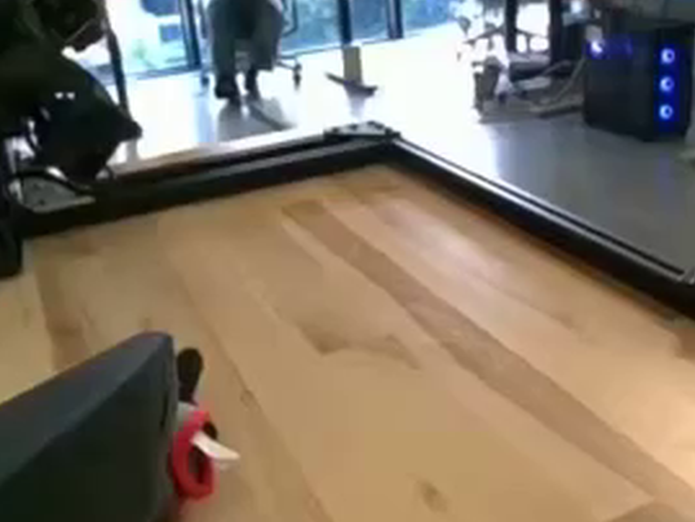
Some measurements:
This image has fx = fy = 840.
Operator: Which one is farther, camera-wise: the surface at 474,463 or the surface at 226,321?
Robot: The surface at 226,321
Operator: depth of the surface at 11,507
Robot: 7.0 cm
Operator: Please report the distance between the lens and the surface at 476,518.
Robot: 33.5 cm
